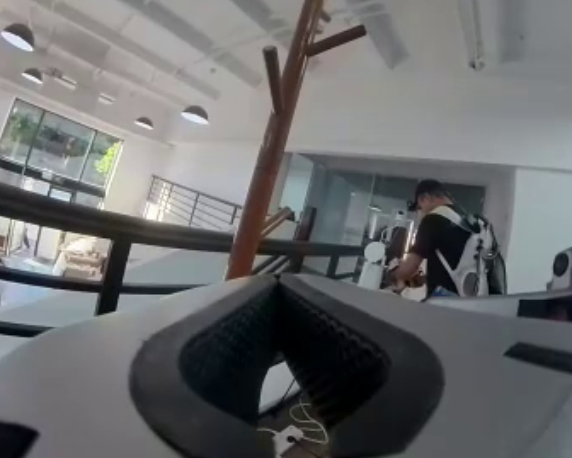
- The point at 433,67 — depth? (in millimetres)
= 2807
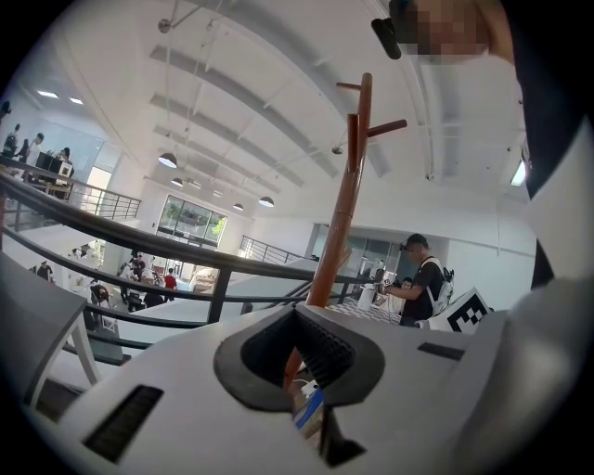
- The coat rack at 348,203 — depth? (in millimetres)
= 213
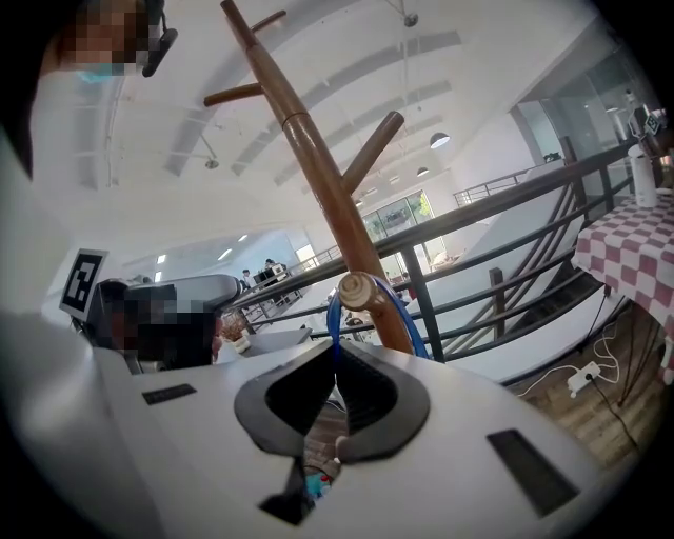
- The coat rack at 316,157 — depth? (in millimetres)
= 126
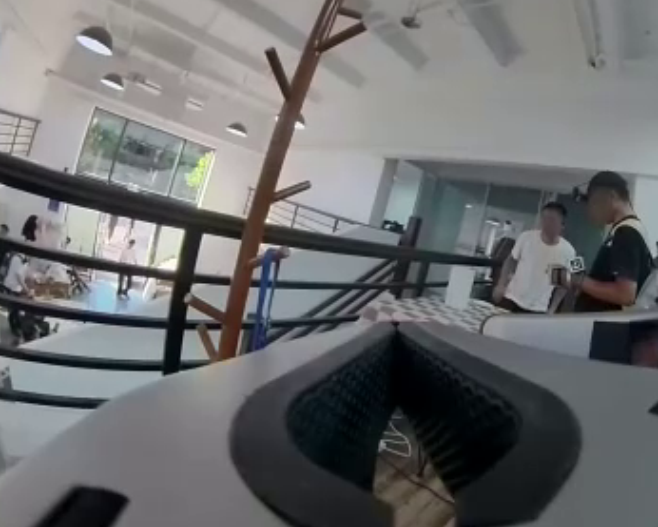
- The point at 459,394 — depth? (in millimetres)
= 76
